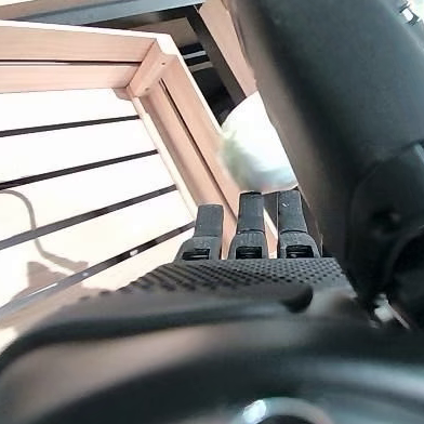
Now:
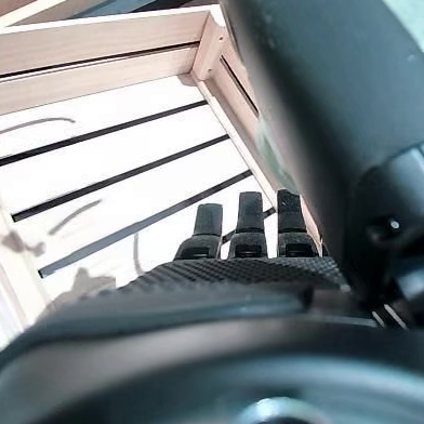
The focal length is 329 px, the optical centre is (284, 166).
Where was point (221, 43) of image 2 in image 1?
[162, 68]
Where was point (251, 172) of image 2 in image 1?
[176, 187]
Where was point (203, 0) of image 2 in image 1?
[151, 28]
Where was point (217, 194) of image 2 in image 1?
[139, 203]
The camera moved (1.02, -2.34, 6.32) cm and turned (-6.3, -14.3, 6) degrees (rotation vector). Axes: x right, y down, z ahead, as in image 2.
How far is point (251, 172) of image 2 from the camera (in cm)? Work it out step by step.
Match in image 1: (176, 187)
Lens distortion: small
With the camera's turn undone = (176, 187) rotated by (6.3, 14.3, -6) degrees = (263, 157)
Shift in y = 157 - 172 = -15 px
Pixels from centre = 157 - 166 = -9 px
Depth = (focal length * move down - pixels from centre * move ahead) / shift = (329 * (-2.34) - (-9) * 6.32) / (-15) = (-769.86 - (-56.88)) / (-15) = -712.98 / (-15) = 47.5 cm
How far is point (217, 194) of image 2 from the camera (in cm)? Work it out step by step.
Match in image 1: (139, 203)
Lens distortion: small
With the camera's turn undone = (139, 203) rotated by (6.3, 14.3, -6) degrees = (232, 175)
Shift in y = 175 - 194 = -19 px
Pixels from centre = 175 - 166 = 9 px
Depth = (focal length * move down - pixels from centre * move ahead) / shift = (329 * (-2.34) - 9 * 6.32) / (-19) = (-769.86 - 56.88) / (-19) = -826.74 / (-19) = 43.5 cm
